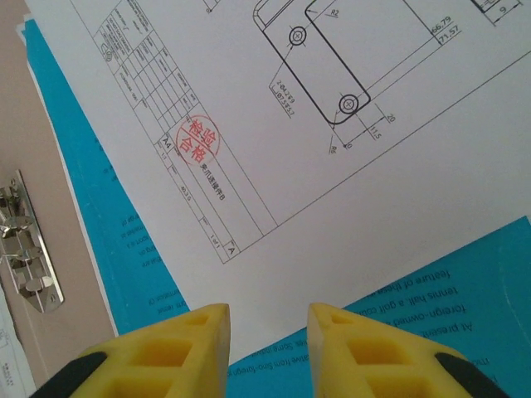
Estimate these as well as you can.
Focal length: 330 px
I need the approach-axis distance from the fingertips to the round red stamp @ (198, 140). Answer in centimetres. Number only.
8.4

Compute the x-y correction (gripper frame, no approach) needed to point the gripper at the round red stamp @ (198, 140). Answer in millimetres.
34 left, 28 up

